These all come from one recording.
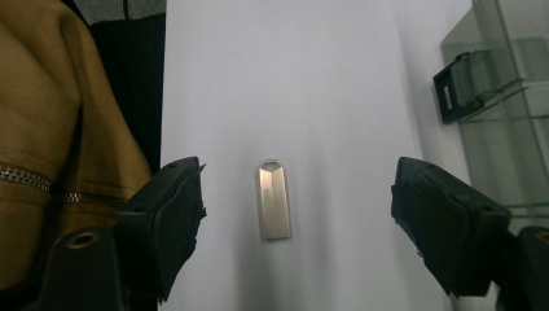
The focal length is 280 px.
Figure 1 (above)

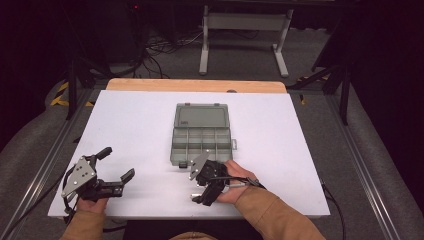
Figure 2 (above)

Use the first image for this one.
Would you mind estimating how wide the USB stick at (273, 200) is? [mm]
13

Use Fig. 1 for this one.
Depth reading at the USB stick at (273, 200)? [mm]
139

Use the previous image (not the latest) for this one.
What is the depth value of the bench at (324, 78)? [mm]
155

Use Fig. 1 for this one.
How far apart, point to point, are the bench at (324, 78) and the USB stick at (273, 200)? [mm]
72

